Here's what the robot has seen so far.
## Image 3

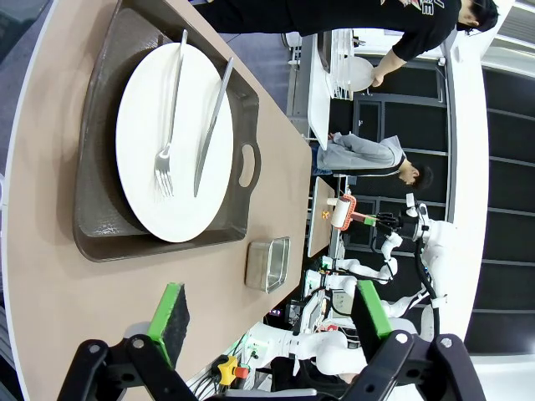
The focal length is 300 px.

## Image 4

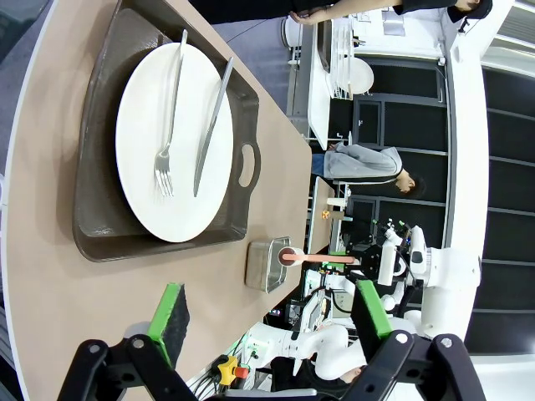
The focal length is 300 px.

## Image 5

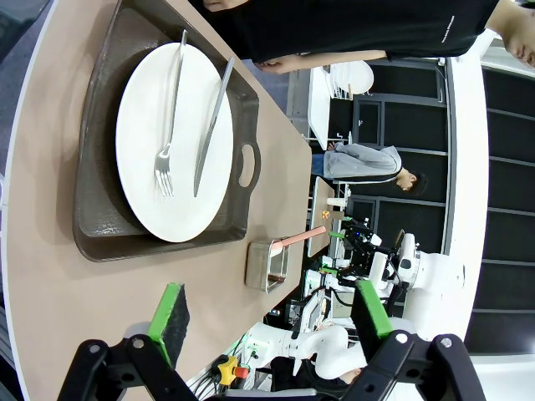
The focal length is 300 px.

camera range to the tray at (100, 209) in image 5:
279mm
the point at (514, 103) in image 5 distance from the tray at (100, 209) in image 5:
5148mm
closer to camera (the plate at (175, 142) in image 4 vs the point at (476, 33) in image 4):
The plate at (175, 142) in image 4
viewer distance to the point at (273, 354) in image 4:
1096mm
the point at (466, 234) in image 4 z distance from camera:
3509mm
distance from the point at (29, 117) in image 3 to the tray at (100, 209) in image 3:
122mm
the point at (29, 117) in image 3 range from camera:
188mm
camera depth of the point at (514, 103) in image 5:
3289mm
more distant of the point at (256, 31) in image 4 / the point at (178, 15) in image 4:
The point at (256, 31) in image 4
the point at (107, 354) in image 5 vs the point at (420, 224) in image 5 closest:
The point at (107, 354) in image 5
